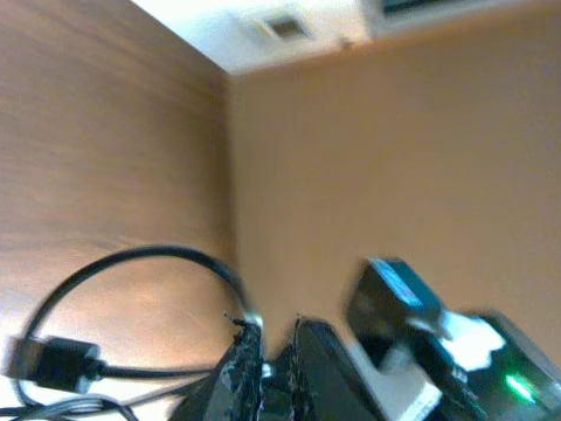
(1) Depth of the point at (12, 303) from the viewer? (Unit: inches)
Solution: 16.8 in
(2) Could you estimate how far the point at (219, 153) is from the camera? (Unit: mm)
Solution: 911 mm
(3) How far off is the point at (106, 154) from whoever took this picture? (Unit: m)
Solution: 0.577 m
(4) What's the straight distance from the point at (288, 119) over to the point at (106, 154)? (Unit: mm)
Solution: 472 mm
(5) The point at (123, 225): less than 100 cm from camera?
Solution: Yes
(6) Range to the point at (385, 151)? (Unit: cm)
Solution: 83.4 cm
